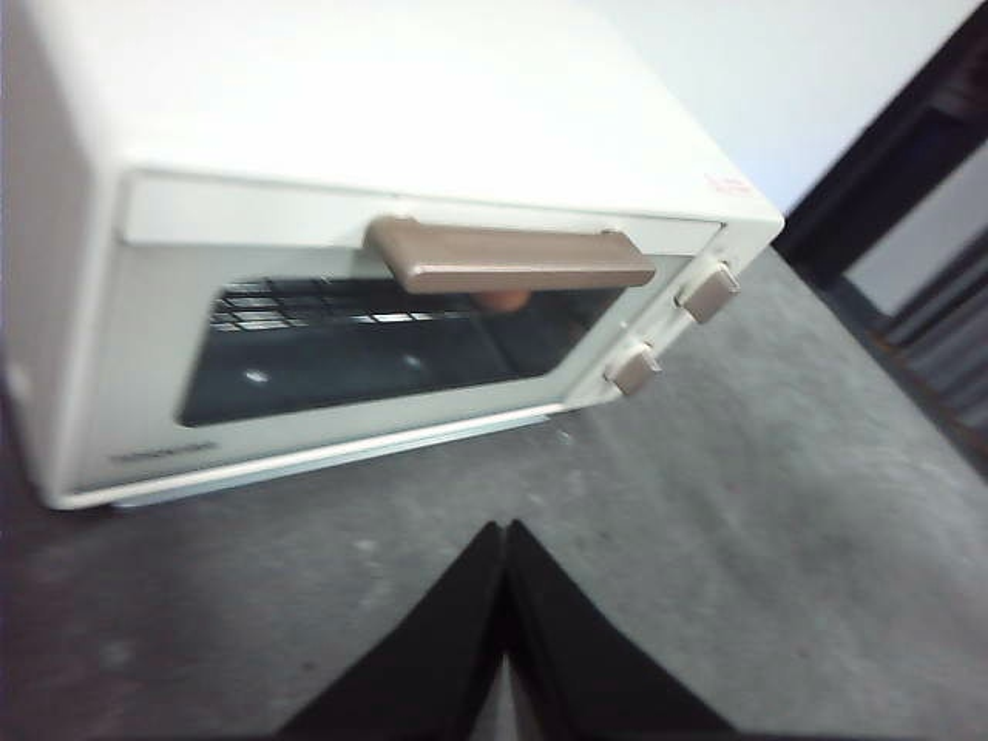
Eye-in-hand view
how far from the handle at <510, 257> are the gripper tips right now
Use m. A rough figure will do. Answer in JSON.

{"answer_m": 0.15}

